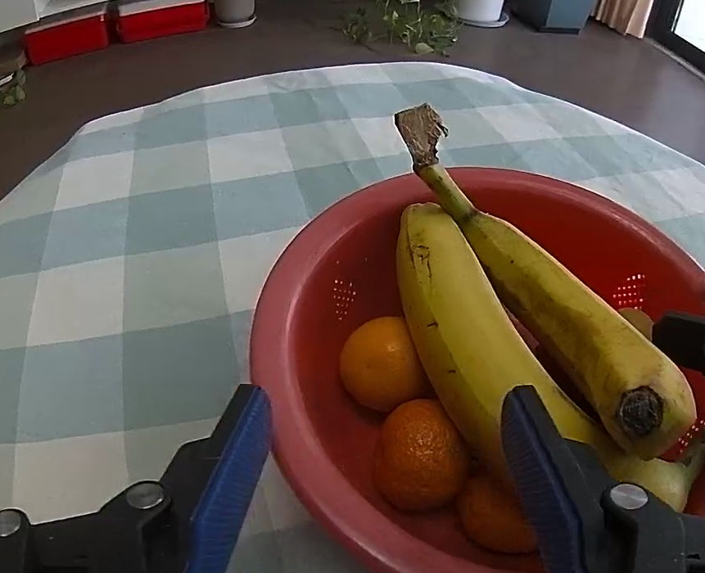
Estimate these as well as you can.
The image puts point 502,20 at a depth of 73.9 inches.
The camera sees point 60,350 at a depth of 8.4 inches.
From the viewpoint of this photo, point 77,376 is 8.1 inches away.
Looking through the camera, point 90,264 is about 10.0 inches away.
